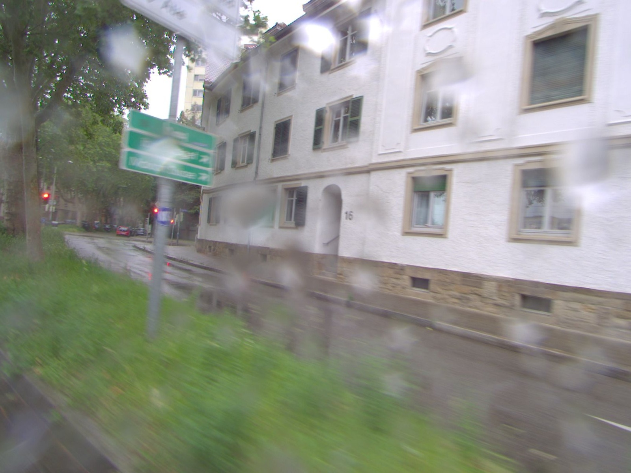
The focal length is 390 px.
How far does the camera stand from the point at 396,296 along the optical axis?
1056cm

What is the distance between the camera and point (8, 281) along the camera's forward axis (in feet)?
20.5

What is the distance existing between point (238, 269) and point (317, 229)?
342 cm

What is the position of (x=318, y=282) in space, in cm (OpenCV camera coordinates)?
(9, 141, 1225)

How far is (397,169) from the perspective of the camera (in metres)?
11.8

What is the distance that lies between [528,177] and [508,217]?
1006 millimetres

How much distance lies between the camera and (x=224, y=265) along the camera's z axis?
16.4m

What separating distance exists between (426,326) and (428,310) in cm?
112

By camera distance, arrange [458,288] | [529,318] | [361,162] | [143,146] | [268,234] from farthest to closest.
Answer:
[268,234], [361,162], [458,288], [529,318], [143,146]

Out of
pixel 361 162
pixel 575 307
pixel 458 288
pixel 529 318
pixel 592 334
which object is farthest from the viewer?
pixel 361 162

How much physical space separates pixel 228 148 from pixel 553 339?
1919cm

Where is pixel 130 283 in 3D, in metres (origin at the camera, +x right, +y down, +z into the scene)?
(-3.32, 0.82, 7.18)

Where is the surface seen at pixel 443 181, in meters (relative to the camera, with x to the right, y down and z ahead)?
(3.58, -1.48, 10.76)

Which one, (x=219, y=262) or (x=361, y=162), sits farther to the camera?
(x=219, y=262)

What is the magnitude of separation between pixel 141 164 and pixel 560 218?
883cm

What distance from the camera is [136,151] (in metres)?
4.11

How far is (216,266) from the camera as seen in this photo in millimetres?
16024

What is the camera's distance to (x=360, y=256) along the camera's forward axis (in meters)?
13.0

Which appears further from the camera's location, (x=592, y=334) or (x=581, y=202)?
(x=581, y=202)

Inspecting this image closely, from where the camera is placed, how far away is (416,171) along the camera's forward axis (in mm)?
11255

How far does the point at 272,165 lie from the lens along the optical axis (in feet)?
59.0

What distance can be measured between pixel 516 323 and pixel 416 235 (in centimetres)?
394

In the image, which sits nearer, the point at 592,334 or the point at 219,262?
the point at 592,334
